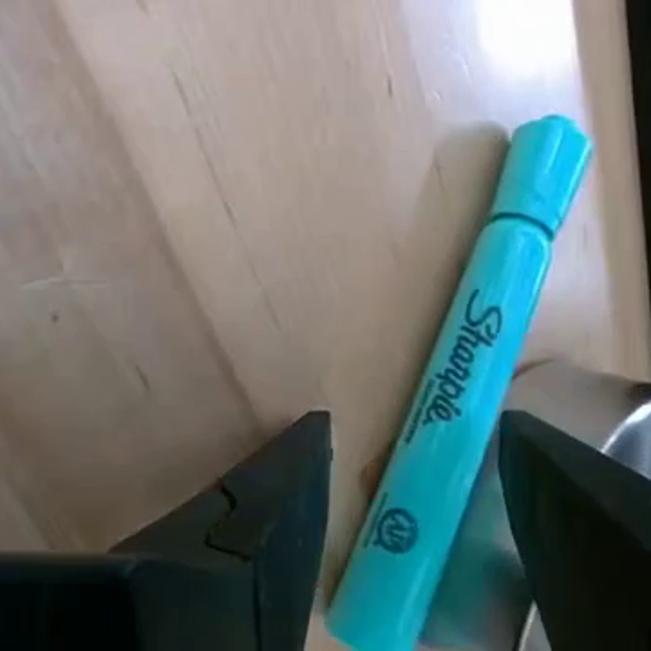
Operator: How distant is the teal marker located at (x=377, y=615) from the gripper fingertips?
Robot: 3.4 centimetres.
